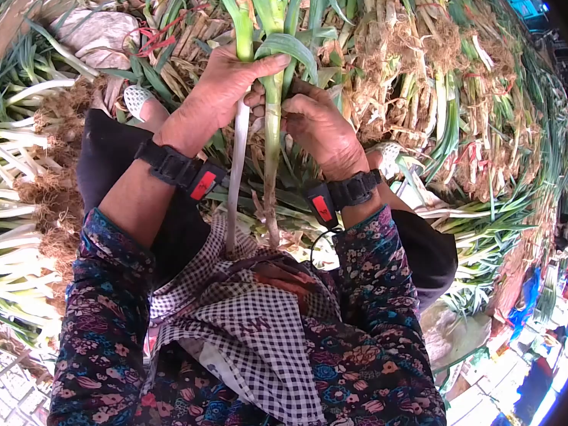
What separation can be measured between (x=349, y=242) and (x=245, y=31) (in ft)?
0.991

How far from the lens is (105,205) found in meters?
0.206

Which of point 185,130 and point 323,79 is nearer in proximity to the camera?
point 185,130

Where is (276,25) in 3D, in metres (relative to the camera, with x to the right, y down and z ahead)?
(0.001, -0.213, 0.204)

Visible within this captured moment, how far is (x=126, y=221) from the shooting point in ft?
0.688

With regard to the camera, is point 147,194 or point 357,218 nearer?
point 147,194

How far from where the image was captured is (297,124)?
1.008 ft

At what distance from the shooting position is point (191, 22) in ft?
1.731

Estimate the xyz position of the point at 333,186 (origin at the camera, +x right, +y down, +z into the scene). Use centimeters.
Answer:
(6.7, -3.5, 30.9)

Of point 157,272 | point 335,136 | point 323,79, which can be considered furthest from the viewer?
point 323,79

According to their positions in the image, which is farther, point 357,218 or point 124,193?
point 357,218

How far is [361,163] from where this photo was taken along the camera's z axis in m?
0.287

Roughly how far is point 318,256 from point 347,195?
0.486 meters

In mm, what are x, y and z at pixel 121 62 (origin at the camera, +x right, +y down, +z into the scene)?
(-508, -499, 509)

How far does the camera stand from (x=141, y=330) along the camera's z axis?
0.774 ft

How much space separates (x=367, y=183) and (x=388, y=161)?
555 mm

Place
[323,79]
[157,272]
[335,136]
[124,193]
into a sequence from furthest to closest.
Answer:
[323,79]
[157,272]
[335,136]
[124,193]

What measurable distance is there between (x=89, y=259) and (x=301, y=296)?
0.295m

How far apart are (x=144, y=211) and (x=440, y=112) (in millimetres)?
925

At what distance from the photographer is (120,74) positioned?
0.519m

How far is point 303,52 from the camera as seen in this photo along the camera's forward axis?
0.222m

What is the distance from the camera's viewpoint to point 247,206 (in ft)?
2.205

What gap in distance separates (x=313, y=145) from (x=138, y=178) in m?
0.216
